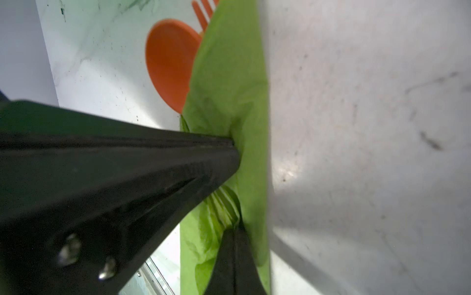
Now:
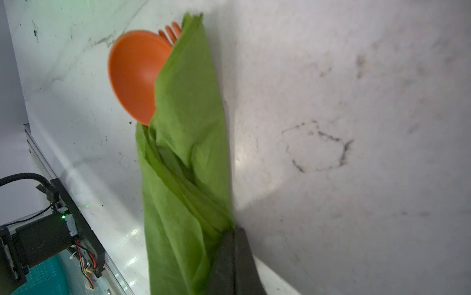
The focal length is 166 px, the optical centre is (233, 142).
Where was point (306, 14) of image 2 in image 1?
out of view
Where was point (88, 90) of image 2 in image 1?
[117, 66]
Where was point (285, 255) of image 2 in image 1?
[381, 261]
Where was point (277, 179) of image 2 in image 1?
[383, 160]
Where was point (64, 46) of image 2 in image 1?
[92, 19]
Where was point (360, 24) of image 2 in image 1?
out of view
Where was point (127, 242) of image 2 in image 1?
hidden
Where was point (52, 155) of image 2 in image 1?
hidden
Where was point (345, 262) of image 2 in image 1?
out of view
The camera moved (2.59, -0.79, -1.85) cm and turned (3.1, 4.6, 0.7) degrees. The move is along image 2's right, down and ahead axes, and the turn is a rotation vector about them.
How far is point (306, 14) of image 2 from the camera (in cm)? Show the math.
Match in image 1: out of view, so can't triangulate
Depth by eye ≈ 5.9 cm
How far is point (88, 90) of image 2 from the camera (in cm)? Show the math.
Match in image 1: (117, 66)
Lens distortion: small, but non-square pixels can throw off triangulation
Depth by eye ≈ 16.9 cm
